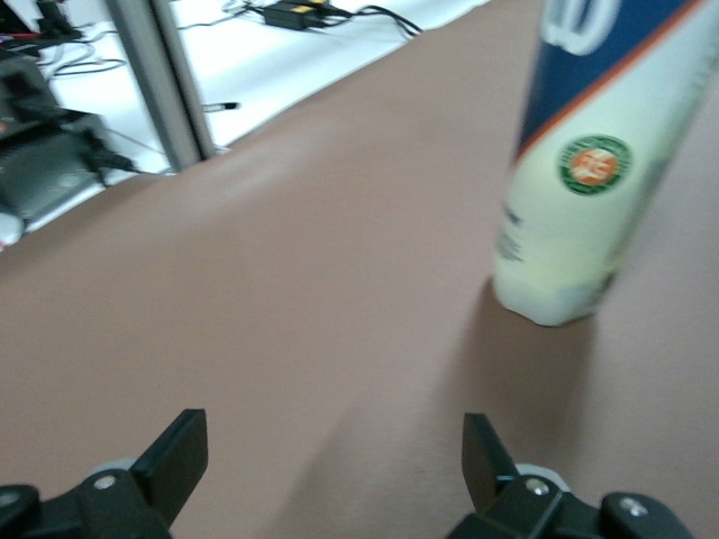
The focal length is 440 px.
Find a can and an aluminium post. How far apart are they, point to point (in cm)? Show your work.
Can: pixel (584, 191), depth ≈ 19.9 cm
Aluminium post: pixel (157, 79), depth ≈ 35.7 cm
Offset in the image plane ≈ 29.8 cm
Depth offset = 35.7 - 19.9 = 15.8 cm
Total distance = √(offset in the image plane² + depth offset²) = √(29.8² + 15.8²) = 33.7 cm
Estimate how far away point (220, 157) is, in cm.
44.5
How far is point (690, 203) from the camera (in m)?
0.361
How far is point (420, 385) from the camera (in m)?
0.250
